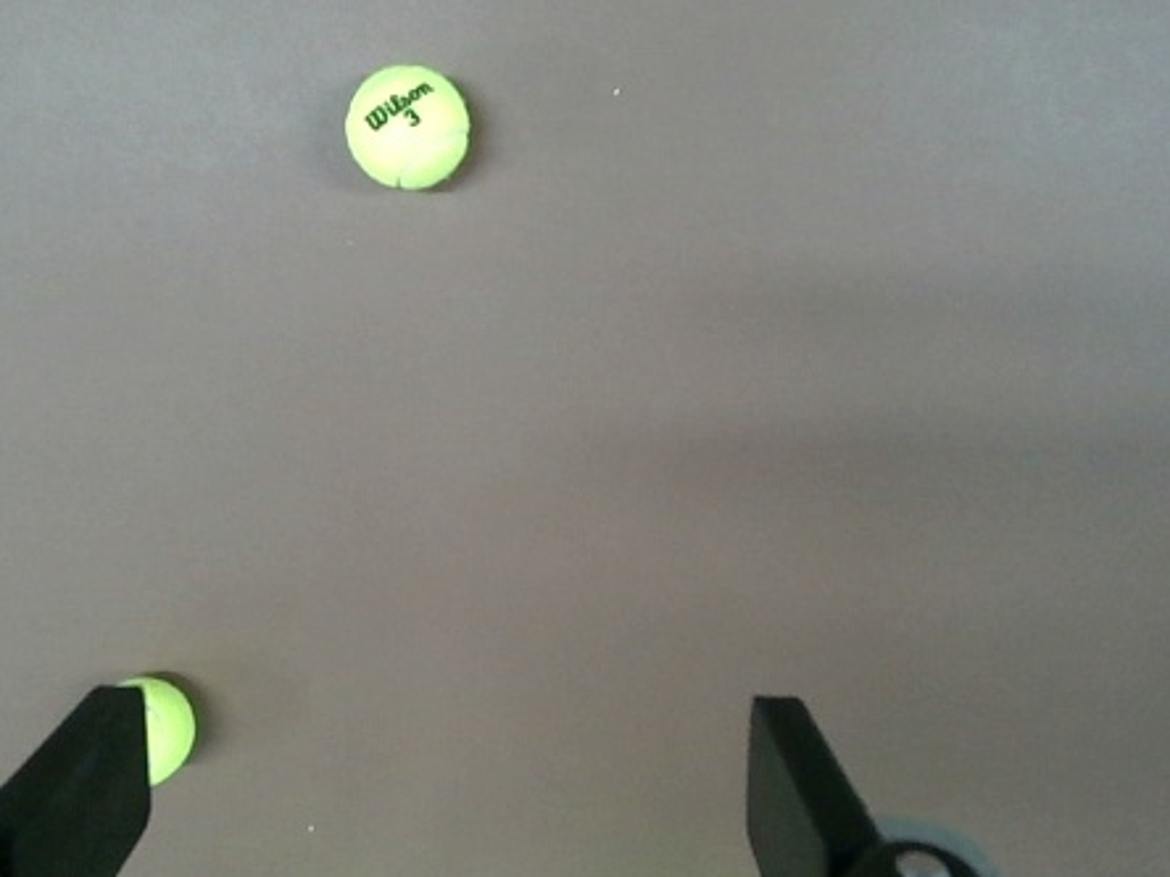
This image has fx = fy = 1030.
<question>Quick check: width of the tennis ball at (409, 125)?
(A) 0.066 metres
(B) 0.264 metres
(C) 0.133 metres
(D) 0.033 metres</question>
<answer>A</answer>
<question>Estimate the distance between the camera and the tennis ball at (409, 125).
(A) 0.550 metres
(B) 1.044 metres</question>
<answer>A</answer>
